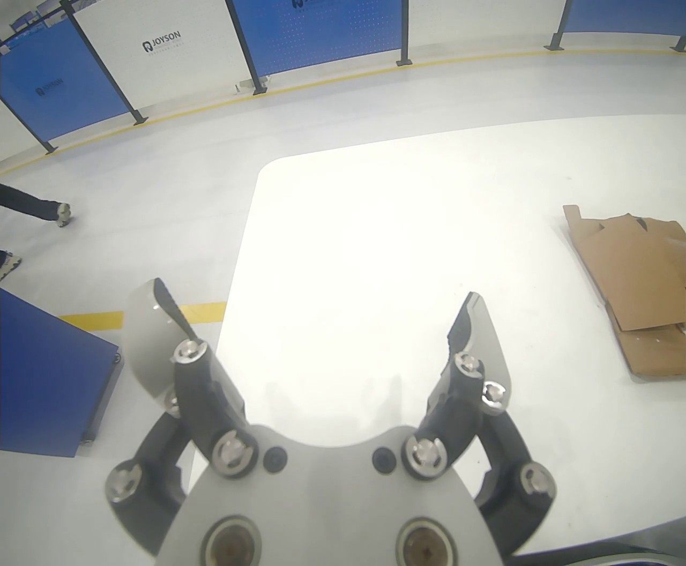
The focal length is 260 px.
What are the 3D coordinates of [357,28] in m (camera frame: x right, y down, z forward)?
(0.225, -2.339, 2.228)

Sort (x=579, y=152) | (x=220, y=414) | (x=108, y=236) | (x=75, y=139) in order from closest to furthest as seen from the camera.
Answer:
(x=220, y=414), (x=579, y=152), (x=108, y=236), (x=75, y=139)

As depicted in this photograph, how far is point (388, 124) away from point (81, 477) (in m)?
2.633

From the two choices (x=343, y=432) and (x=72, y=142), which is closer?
(x=343, y=432)

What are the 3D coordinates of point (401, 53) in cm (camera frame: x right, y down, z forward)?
(66.1, -222.9, 238.2)

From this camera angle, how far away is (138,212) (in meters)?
1.819

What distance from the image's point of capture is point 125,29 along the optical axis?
7.125ft

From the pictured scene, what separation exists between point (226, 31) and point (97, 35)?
4.391ft

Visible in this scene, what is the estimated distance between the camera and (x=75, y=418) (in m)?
0.973

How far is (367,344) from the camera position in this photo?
0.931 ft

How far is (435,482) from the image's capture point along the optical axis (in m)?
0.058

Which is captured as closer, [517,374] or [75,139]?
[517,374]

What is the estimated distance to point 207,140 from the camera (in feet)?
7.440

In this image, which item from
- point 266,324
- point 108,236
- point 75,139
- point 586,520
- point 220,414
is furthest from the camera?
point 75,139

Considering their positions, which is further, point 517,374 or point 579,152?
point 579,152

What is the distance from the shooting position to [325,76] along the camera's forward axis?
2.614m

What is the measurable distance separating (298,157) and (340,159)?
92 millimetres

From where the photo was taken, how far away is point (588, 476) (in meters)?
0.188

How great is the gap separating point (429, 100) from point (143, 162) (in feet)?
8.346

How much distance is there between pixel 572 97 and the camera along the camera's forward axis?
1.703 metres

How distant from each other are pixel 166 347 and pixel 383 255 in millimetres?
299

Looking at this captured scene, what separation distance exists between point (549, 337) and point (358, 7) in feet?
10.043

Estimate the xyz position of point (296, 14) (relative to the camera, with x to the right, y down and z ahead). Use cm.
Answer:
(-33.2, -239.3, 213.1)
